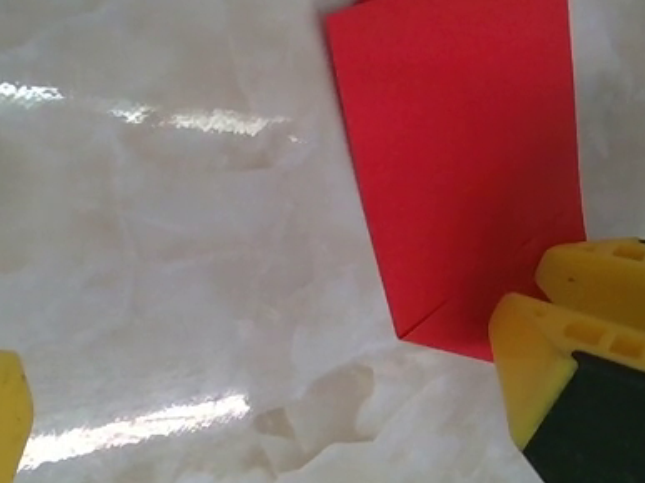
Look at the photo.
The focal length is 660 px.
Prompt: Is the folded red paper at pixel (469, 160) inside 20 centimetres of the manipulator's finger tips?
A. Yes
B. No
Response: A.

